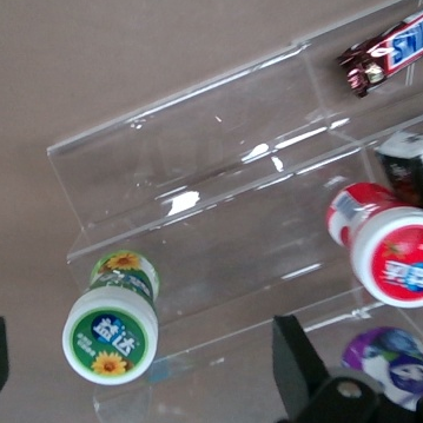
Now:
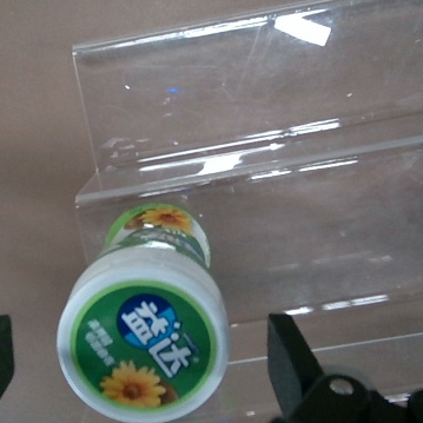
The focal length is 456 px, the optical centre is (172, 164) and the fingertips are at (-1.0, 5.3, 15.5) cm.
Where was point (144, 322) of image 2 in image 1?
[106, 329]
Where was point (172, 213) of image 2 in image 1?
[126, 257]
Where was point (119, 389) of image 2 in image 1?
[102, 367]
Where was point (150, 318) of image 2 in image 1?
[108, 326]
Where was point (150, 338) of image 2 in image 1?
[111, 337]
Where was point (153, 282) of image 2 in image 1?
[106, 307]
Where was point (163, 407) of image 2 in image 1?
[127, 372]
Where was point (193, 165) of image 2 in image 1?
[144, 213]
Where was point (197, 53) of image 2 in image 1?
[131, 134]
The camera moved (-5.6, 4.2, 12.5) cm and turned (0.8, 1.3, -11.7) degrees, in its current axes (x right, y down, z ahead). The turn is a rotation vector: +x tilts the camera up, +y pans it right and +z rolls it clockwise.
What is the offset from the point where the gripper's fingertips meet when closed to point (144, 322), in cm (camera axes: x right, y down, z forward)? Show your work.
Match in image 1: (106, 329)
Lens distortion: small
Without the rotation = (106, 329) rotated by (-0.8, -1.3, 11.7) degrees = (62, 319)
Shift in x = 62 − 144 = -82 px
Pixels from centre = 62 − 172 = -110 px
Depth = (focal length × move right − pixels from centre × move ahead) ÷ shift = (456 × (-5.6) − (-110) × 12.5) ÷ (-82) = (-2553.6 − (-1375)) ÷ (-82) = -1178.6 ÷ (-82) = 14.4 cm
Right of the camera = (x − centre x) × depth ÷ focal length = (144 − 172) × 14.4 ÷ 456 = -0.9 cm
Down from the camera = (y − centre y) × depth ÷ focal length = (322 − 164) × 14.4 ÷ 456 = 5.0 cm
Offset = (right, down, depth) − fingertips = (-0.9, 5.0, 14.4) − (-1.0, 5.3, 15.5) = (0.1, -0.3, -1.1) cm
Would closing now pinch that exact spot? yes
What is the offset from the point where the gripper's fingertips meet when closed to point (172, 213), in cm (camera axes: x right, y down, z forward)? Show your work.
Match in image 1: (126, 257)
Lens distortion: small
Without the rotation = (126, 257) rotated by (-0.8, -1.3, 11.7) degrees = (97, 251)
Shift in x = 97 − 172 = -75 px
Pixels from centre = 97 − 172 = -75 px
Depth = (focal length × move right − pixels from centre × move ahead) ÷ shift = (456 × (-5.6) − (-75) × 12.5) ÷ (-75) = (-2553.6 − (-937.5)) ÷ (-75) = -1616.1 ÷ (-75) = 21.5 cm
Right of the camera = (x − centre x) × depth ÷ focal length = (172 − 172) × 21.5 ÷ 456 = 0.0 cm
Down from the camera = (y − centre y) × depth ÷ focal length = (213 − 164) × 21.5 ÷ 456 = 2.3 cm
Offset = (right, down, depth) − fingertips = (0.0, 2.3, 21.5) − (-1.0, 5.3, 15.5) = (1.0, -3.0, 6.0) cm
Would closing now pinch that exact spot? no
